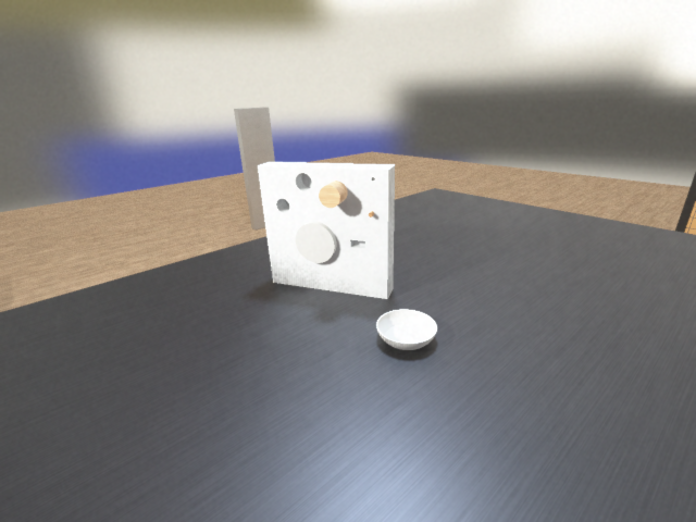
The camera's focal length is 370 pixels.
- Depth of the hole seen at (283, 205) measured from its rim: 2.3 centimeters
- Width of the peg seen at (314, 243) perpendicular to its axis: 5.1 centimeters
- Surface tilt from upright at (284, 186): 0 degrees
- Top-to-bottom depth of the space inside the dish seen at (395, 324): 1.3 centimeters
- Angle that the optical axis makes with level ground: 24 degrees
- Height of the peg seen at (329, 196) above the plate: 2.3 centimeters
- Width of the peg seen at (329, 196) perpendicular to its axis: 2.5 centimeters
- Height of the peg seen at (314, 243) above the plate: 0.7 centimeters
